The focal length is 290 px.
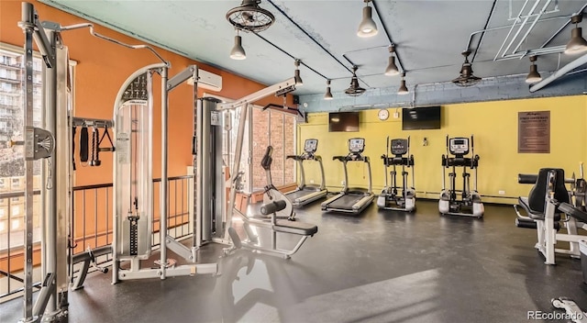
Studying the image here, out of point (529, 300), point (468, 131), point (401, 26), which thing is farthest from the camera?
point (468, 131)

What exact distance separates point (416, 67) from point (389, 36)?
222 centimetres

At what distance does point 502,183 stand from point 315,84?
550cm

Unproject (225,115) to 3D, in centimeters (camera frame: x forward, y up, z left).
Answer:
(421, 68, 101)

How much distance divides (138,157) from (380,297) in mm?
2840

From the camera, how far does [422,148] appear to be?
7.98m

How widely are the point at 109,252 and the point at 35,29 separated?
223 cm

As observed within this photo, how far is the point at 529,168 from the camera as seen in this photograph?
6.87 m

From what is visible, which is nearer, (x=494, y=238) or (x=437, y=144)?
(x=494, y=238)

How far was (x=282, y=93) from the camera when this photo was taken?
135 inches

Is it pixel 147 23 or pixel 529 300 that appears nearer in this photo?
pixel 529 300

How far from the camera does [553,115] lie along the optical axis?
21.7 feet

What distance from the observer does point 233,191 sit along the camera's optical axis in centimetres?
395

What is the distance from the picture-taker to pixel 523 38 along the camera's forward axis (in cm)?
468

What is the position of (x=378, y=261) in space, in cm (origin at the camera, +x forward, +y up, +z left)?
(357, -126, -106)

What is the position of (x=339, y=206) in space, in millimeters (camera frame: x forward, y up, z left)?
(6406, -999, -1040)

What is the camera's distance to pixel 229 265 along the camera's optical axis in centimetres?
346

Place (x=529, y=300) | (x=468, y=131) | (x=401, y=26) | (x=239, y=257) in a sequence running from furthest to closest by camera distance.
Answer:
(x=468, y=131), (x=401, y=26), (x=239, y=257), (x=529, y=300)

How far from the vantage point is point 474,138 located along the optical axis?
7.39 metres

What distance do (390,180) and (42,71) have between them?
25.7ft

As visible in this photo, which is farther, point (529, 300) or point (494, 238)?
point (494, 238)

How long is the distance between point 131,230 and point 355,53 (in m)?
4.93

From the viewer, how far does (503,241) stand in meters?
4.32
